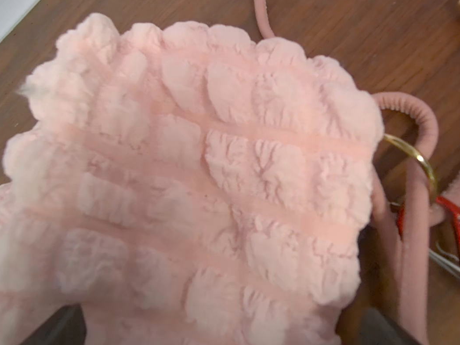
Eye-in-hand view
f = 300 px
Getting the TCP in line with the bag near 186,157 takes 1.2 centimetres to the left and 3.1 centimetres up.
